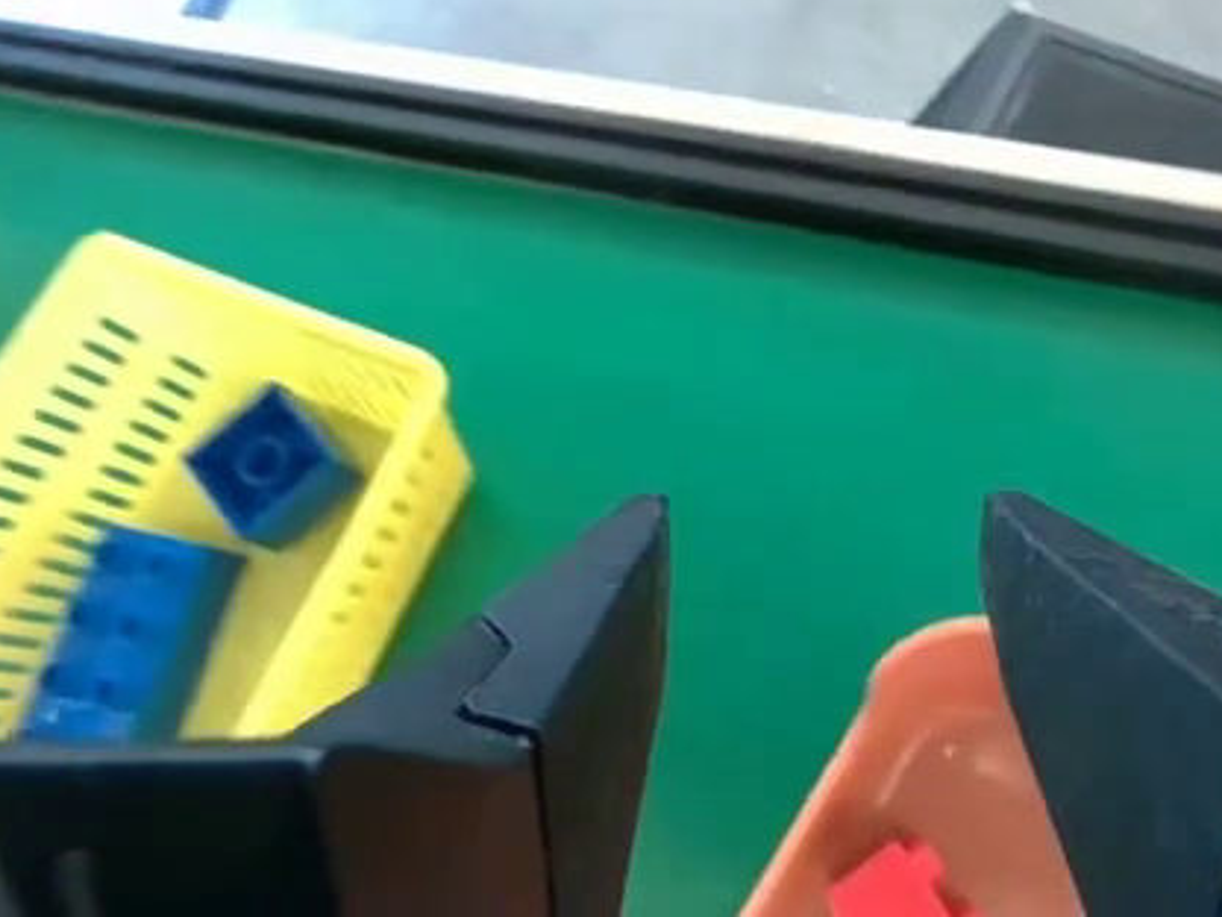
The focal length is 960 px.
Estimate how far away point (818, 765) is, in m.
0.241
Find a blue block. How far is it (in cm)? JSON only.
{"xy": [271, 465], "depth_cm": 26.3}
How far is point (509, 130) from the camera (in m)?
0.310
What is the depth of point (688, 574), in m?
0.262
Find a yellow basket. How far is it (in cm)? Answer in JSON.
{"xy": [148, 345], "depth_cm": 27.0}
